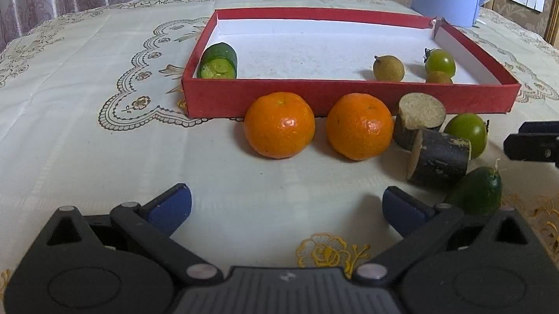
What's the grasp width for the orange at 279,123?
4.4 centimeters.
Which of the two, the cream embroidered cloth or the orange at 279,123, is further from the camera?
The cream embroidered cloth.
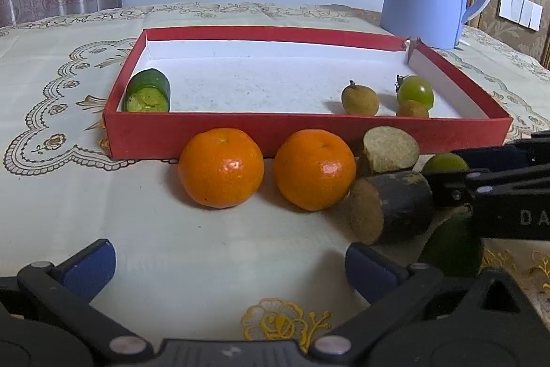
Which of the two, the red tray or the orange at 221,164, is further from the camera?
The red tray.
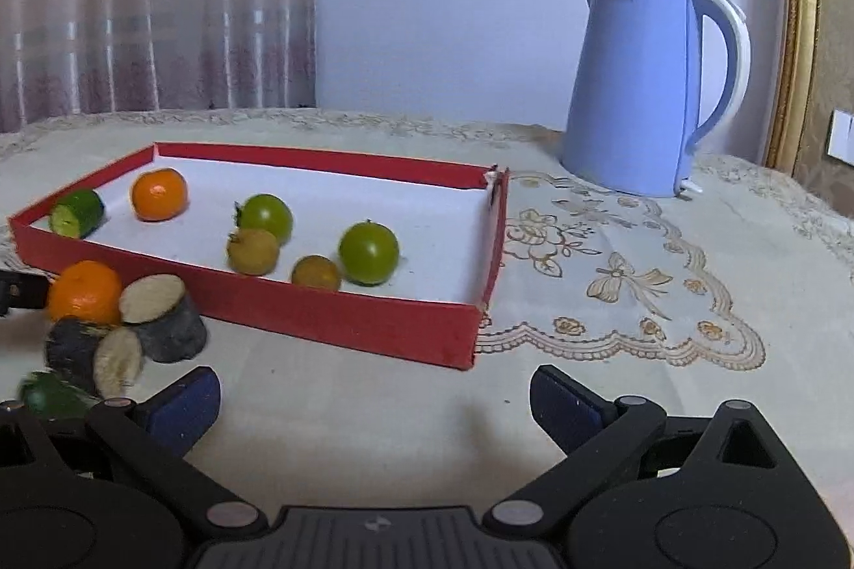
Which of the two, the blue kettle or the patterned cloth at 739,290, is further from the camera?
The blue kettle.
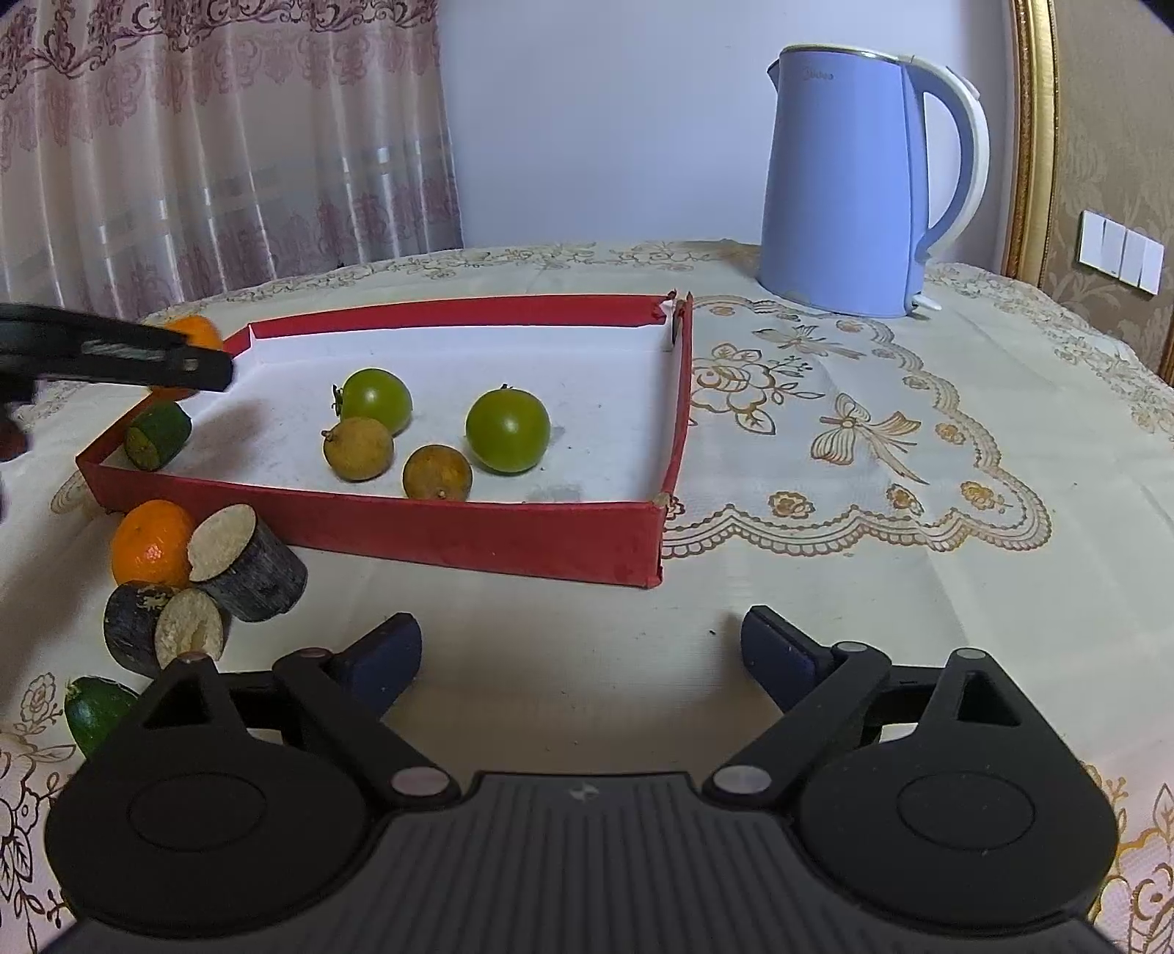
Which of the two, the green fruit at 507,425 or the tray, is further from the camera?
The tray.
